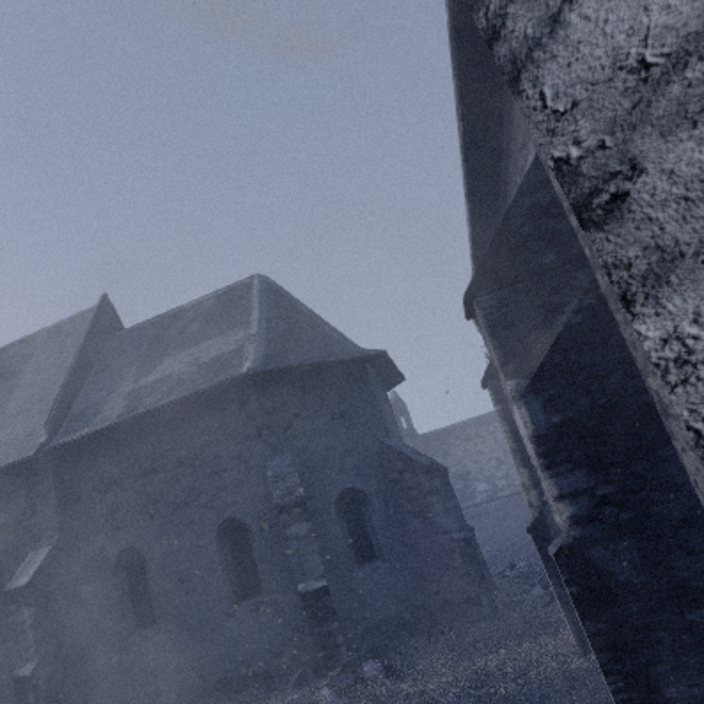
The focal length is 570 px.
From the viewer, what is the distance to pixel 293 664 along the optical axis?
12.1 meters

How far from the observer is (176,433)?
46.3 ft

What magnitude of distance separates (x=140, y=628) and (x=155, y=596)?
3.10 ft

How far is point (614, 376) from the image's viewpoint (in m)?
5.34

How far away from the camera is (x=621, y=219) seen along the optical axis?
3.25 ft

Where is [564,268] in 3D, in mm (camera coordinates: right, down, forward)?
(2001, -776, 5656)

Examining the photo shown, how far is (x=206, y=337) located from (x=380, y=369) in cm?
523

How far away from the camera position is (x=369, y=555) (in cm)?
1353

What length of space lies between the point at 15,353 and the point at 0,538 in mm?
8174

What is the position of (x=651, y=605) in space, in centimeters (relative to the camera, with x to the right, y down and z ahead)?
(247, 212, 485)

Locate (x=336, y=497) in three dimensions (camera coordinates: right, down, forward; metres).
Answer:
(-0.44, 3.58, 13.69)

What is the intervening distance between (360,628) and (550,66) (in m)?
13.4

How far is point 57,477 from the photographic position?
567 inches

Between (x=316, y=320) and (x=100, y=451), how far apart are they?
7058mm

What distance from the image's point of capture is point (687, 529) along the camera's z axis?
4.94 m

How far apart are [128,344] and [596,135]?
19.0 m

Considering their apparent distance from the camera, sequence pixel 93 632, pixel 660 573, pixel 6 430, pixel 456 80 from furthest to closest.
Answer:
1. pixel 6 430
2. pixel 93 632
3. pixel 456 80
4. pixel 660 573

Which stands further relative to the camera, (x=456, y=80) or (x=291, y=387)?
(x=291, y=387)

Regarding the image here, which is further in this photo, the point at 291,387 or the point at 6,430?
the point at 6,430

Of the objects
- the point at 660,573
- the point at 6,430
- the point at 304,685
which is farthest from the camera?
the point at 6,430

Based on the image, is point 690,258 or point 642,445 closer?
point 690,258

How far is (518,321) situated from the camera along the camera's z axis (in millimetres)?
5630

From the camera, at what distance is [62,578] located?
43.8ft
